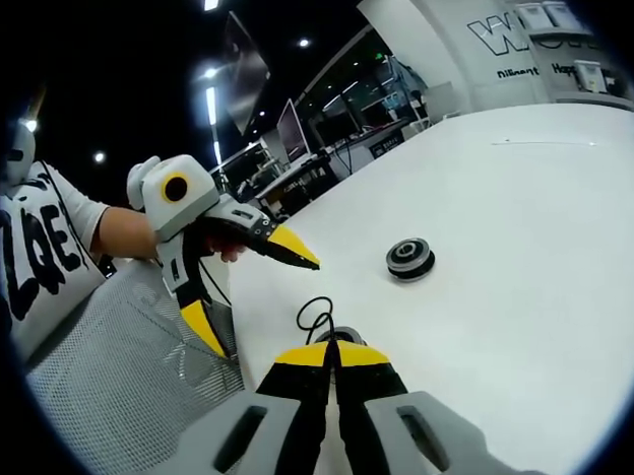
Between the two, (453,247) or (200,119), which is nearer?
(453,247)

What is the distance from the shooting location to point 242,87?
2.221 feet

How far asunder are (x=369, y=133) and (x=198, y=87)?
8.188 ft

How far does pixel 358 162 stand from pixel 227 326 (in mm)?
2144

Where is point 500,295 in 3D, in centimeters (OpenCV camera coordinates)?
(12.5, 4.0, 10.3)

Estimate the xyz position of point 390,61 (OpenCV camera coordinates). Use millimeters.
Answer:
(802, -2005, 1716)

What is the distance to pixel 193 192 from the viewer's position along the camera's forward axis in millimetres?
173

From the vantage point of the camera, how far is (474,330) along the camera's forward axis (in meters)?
0.099

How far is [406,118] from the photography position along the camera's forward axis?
2.041 metres

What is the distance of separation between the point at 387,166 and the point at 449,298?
1.622 ft

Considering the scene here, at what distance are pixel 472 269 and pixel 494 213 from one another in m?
0.085

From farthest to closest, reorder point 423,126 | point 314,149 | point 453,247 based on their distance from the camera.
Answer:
point 423,126
point 314,149
point 453,247

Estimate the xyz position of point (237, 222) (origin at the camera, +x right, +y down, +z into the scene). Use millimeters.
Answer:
(-73, -14, 189)

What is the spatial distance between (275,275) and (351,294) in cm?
16.9

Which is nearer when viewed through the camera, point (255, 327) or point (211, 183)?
point (211, 183)

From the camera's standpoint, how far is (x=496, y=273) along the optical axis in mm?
119

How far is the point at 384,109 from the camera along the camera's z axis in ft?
8.096

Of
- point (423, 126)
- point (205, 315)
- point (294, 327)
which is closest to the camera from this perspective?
point (205, 315)

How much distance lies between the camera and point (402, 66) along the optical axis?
5.434 ft

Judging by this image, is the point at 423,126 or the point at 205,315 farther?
the point at 423,126

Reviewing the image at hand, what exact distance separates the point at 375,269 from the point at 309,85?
15.931ft

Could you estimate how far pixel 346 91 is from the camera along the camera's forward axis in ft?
11.476

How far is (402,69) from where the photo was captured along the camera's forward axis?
1.664 meters
